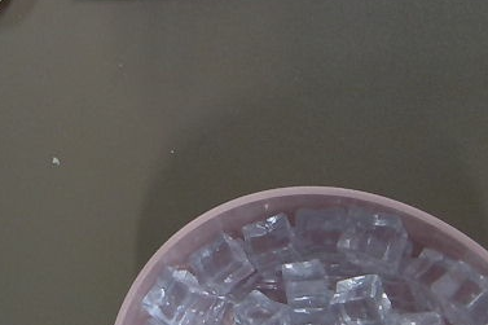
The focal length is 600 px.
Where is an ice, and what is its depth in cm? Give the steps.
Position in the image: (374, 240)
Edge pixels: (349, 227), (404, 252)
Span in pixels = √((404 - 349)² + (252 - 227)²) = 60 px
True span ≈ 2.7 cm
Distance = focal length · true span / span in pixels = 600 · 2.7 / 60 = 27.0 cm
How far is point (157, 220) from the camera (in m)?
0.384
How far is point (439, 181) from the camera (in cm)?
33.2
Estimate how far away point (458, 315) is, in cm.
26.6
